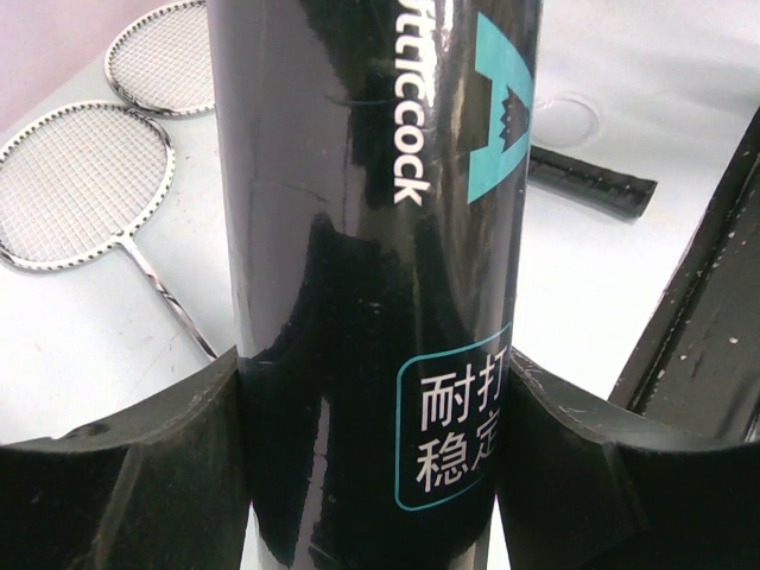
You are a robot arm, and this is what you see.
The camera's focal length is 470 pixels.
Going by the image alone, is the tube on the right or the left of the thin silver shaft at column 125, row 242? Return JSON.
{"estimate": "right"}
Is the tube supposed to come closer to the camera or go farther from the camera to get to the thin silver shaft? Return JSON.
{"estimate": "farther"}
